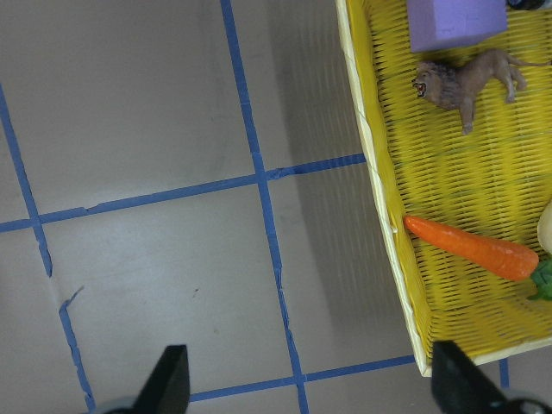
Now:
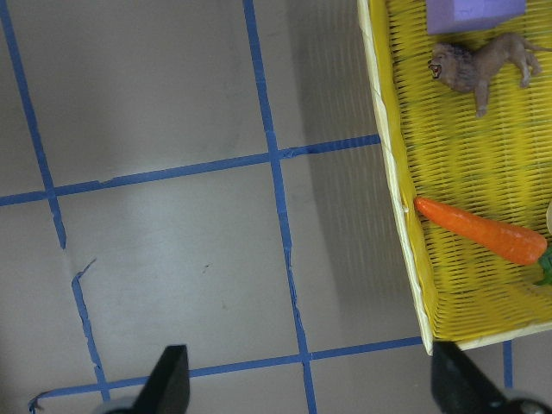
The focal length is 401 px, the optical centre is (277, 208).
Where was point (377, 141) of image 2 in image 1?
[364, 160]
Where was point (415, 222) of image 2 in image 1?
[404, 240]
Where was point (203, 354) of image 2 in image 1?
[196, 378]
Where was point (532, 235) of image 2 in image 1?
[523, 251]
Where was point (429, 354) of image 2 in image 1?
[423, 375]
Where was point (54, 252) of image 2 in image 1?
[41, 280]
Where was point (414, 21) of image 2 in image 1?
[397, 39]
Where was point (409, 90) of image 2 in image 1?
[394, 108]
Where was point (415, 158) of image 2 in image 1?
[403, 175]
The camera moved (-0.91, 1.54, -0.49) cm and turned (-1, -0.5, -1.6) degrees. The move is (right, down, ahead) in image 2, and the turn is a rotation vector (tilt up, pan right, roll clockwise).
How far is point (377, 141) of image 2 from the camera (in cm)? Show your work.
Same point in image 1: (364, 160)
Lens distortion: small
With the camera's turn undone = (364, 160) rotated by (1, 0.5, 1.6) degrees = (369, 155)
Shift in y = 155 - 141 = 14 px
Pixels from centre = 155 - 208 = -53 px
Depth = (focal length × move down - pixels from centre × move ahead) / shift = (401 × 1.54 - (-53) × (-0.49)) / 14 = (617.54 - 25.97) / 14 = 591.57 / 14 = 42.3 cm
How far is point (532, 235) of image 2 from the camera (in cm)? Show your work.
Same point in image 1: (523, 251)
Lens distortion: small
With the camera's turn undone = (523, 251) rotated by (1, 0.5, 1.6) degrees = (526, 251)
Shift in y = 251 - 235 = 16 px
Pixels from centre = 251 - 208 = 43 px
Depth = (focal length × move down - pixels from centre × move ahead) / shift = (401 × 1.54 - 43 × (-0.49)) / 16 = (617.54 - (-21.07)) / 16 = 638.61 / 16 = 39.9 cm
